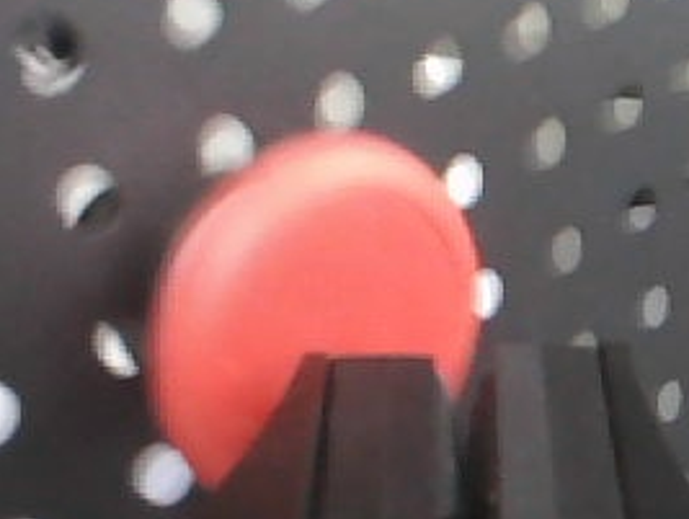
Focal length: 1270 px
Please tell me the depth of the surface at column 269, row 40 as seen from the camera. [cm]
14.9cm.
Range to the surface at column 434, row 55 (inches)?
6.4in.
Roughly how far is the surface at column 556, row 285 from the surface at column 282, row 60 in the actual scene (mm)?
56mm.
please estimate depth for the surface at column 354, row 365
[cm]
11.1cm.
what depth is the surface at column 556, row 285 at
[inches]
7.2in.
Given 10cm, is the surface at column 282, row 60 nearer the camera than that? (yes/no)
No.
